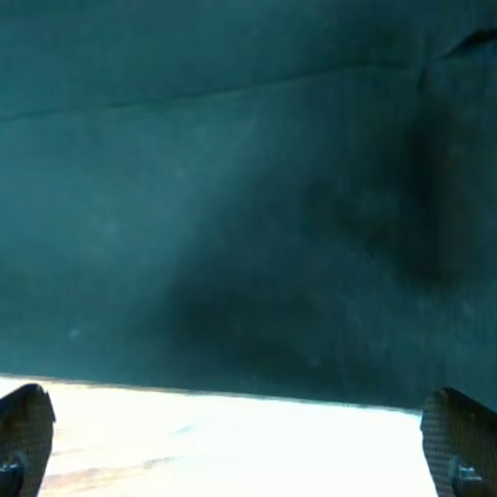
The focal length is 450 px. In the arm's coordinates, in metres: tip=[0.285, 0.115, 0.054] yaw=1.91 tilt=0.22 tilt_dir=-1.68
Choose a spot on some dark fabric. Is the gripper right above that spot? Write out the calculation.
Dark fabric: at (247, 198)
Where the gripper would land: (273, 290)
Gap right in the image ≈ -0.009 m
Gap up in the image ≈ 0.032 m
Image right, in the arm's axes = (cos(yaw), sin(yaw)) = (cos(1.91), sin(1.91)) = (-0.333, 0.943)
Image up, in the arm's axes = (-sin(yaw), cos(yaw)) = (-0.943, -0.333)
Move = gap right × image right + gap up × image up = -0.009 × (-0.333, 0.943) + 0.032 × (-0.943, -0.333) = (-0.027, -0.019) m
Target = tip + move = (0.285, 0.115) + (-0.027, -0.019) = (0.258, 0.096) m
Distance to move = √((-0.027)² + (-0.019)²) = 0.033 m
Lined up (within 0.02 m)? 0.033 ≥ 0.02, so no
